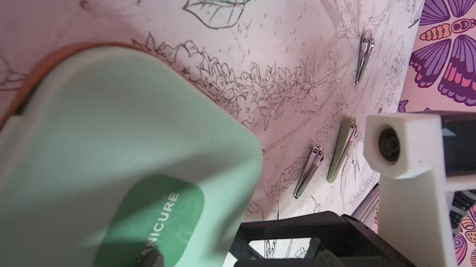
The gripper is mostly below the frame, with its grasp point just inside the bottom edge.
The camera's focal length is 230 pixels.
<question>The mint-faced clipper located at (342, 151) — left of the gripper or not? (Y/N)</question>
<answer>N</answer>
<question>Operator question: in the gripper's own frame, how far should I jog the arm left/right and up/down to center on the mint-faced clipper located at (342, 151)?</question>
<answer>right 12.7 cm / down 6.3 cm</answer>
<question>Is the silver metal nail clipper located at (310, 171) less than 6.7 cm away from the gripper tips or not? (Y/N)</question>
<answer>N</answer>
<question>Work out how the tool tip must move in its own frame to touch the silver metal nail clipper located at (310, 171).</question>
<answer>right 7.1 cm / down 5.2 cm / forward 13.2 cm</answer>
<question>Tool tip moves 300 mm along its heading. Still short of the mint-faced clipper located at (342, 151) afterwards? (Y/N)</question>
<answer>N</answer>
